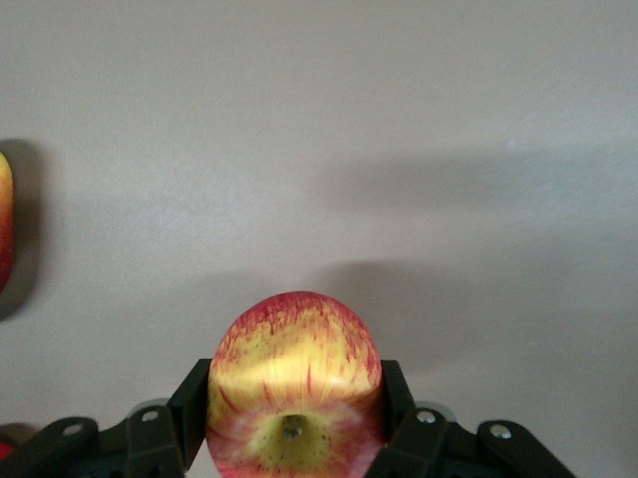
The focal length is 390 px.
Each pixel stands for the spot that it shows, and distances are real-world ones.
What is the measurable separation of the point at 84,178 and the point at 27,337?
0.12 meters

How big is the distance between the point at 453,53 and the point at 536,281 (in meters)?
0.15

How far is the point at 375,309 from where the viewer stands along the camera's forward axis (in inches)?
9.57

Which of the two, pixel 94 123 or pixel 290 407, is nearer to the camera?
pixel 290 407

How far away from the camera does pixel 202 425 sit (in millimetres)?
136

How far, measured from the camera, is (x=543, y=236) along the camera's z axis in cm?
23.2

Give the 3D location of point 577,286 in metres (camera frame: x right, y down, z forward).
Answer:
(0.156, 0.026, 0.234)

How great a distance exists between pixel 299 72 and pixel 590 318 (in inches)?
9.16

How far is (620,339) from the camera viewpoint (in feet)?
0.78

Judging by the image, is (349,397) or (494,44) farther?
(494,44)

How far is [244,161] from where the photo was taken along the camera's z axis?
23.7 cm

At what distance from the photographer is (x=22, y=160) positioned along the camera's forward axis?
0.802ft

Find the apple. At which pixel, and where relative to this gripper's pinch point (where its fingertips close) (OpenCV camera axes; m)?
(295,386), offset (0.002, -0.016, -0.040)

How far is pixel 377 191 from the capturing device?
235mm

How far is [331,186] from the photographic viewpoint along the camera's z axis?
236 mm

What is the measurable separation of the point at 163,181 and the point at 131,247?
0.05 meters

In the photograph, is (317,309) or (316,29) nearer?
(317,309)

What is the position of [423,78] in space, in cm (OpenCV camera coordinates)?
(5.9, -9.7, 22.6)
